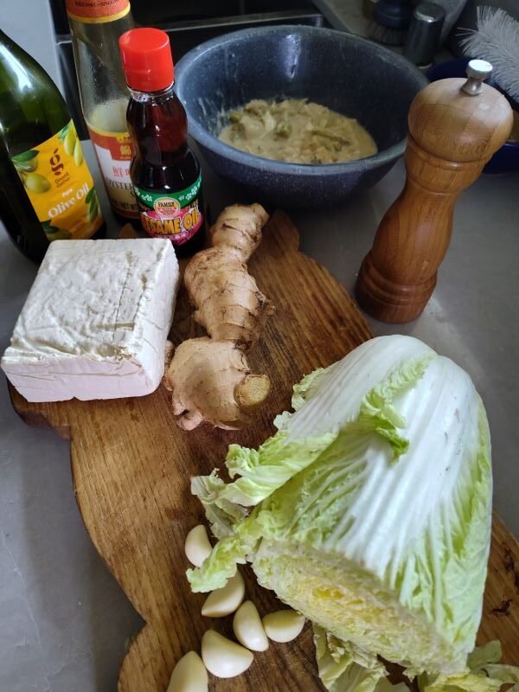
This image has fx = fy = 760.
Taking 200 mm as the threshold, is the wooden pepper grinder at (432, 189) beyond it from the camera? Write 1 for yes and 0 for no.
1
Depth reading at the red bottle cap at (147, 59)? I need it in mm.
approx. 436 mm
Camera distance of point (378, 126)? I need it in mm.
approx. 611 mm
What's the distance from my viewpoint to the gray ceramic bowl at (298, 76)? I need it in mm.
approx. 636 mm
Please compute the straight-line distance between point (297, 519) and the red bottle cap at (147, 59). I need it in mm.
approx. 271 mm
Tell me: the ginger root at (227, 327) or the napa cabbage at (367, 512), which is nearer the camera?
the napa cabbage
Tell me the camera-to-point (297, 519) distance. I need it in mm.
approx. 395 mm
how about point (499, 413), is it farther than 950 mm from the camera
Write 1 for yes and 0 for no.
0
